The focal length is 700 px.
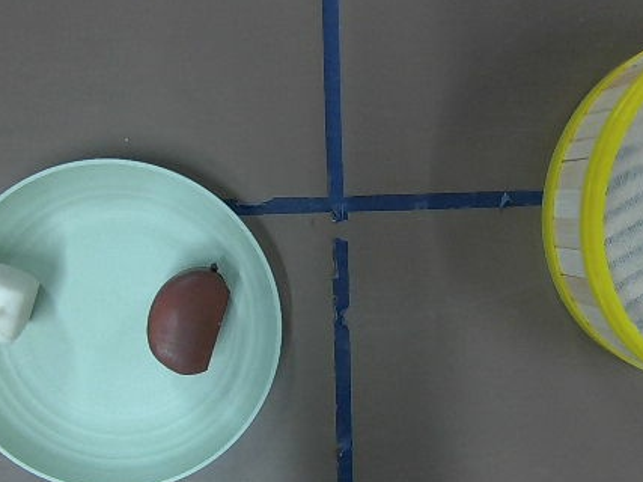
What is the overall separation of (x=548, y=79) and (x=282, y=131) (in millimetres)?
172

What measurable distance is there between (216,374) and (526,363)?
20.3 cm

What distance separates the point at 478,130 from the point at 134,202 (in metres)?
0.219

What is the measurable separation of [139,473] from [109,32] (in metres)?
0.271

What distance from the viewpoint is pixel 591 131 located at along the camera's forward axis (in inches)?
16.31

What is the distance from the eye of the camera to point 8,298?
0.385 m

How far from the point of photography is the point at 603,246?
1.286 ft

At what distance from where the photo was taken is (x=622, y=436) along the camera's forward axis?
46.7 centimetres

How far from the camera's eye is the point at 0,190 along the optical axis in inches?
16.77

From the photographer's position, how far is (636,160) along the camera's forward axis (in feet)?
1.396

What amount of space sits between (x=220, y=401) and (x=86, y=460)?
9.0cm

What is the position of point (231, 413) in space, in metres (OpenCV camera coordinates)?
(-0.056, 0.108, 0.429)

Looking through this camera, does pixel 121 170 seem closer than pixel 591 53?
Yes

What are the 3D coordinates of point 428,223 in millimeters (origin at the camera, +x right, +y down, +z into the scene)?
(68, -11, 449)

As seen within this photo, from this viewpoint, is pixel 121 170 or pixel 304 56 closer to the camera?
pixel 121 170

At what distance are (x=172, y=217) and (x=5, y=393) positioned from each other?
0.487 ft

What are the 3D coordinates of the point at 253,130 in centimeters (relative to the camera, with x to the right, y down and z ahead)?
(-4.2, -6.9, 43.8)

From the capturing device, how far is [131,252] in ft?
1.405

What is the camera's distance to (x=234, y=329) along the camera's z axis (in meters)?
0.432

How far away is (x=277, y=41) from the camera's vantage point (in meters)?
0.437

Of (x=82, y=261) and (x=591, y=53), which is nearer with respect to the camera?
(x=82, y=261)
